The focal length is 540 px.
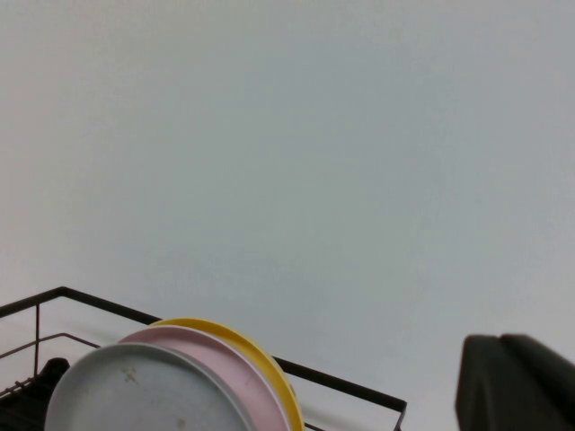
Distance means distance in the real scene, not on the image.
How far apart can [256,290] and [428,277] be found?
0.19 meters

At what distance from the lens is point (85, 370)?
0.39 metres

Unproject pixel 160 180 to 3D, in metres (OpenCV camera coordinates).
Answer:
(-0.143, -0.053, 0.622)

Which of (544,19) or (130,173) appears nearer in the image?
(544,19)

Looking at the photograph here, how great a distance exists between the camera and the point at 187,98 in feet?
1.92

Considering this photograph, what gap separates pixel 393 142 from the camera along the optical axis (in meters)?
0.52

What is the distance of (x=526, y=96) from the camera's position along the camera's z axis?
474mm

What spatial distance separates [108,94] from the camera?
0.62 m

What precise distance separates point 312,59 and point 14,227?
18.06 inches

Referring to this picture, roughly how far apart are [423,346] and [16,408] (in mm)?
412

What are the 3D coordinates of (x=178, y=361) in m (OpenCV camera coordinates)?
(-0.071, 0.089, 0.362)

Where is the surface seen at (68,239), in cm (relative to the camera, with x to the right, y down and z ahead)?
(-27.5, 1.5, 69.5)

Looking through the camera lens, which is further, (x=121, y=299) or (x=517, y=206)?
(x=121, y=299)

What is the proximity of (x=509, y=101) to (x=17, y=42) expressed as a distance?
0.54 meters

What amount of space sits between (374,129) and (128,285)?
0.36 metres

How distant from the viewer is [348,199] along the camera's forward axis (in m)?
0.55

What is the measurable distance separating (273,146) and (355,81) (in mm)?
106

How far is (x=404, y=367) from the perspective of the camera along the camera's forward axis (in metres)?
0.57

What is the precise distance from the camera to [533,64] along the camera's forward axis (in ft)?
1.53

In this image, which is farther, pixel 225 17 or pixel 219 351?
pixel 225 17

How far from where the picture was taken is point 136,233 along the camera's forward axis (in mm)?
654
